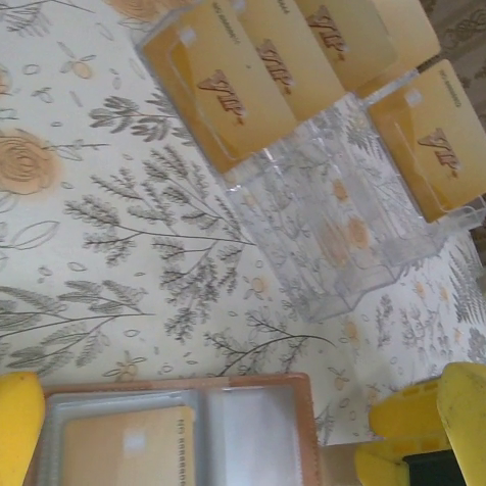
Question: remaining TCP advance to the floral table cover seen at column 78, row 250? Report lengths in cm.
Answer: 8.1 centimeters

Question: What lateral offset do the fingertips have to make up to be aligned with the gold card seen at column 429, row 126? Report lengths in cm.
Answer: Right: 11.9 centimeters

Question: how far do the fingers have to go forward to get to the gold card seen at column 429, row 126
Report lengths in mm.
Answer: 182 millimeters

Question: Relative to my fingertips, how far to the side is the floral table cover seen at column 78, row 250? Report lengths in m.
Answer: Left: 0.068 meters

